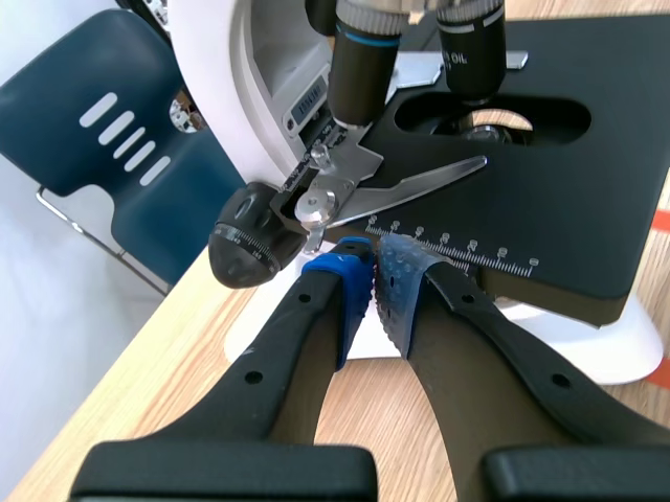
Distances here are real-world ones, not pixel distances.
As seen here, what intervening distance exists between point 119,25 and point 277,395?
115.8 centimetres

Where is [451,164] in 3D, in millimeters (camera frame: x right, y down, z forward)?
(44, -36, 159)

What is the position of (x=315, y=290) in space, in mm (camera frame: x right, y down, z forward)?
(-5, 8, 99)

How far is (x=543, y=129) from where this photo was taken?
170mm

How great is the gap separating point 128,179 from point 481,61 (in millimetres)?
1149

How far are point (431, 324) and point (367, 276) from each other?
0.028 m

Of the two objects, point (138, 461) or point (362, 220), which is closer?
point (138, 461)

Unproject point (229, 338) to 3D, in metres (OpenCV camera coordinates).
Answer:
(-0.085, 0.063, 0.322)

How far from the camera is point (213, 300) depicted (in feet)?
1.348

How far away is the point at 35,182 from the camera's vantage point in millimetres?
926

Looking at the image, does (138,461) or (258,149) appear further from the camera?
(258,149)

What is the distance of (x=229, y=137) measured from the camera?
0.222 m

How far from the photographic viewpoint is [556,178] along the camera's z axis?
0.461 ft

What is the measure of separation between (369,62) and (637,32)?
0.386ft

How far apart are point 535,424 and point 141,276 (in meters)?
1.257

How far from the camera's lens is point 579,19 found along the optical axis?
0.180m

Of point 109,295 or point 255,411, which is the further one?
point 109,295

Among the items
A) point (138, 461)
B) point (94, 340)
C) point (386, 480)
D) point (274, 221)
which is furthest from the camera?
point (94, 340)

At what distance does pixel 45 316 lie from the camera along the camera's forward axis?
95.3 cm

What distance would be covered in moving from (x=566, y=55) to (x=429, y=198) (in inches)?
3.52

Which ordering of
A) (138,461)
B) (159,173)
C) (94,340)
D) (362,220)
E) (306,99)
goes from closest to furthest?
(138,461)
(362,220)
(306,99)
(94,340)
(159,173)

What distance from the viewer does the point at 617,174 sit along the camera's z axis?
5.25 inches

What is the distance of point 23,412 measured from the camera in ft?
2.997
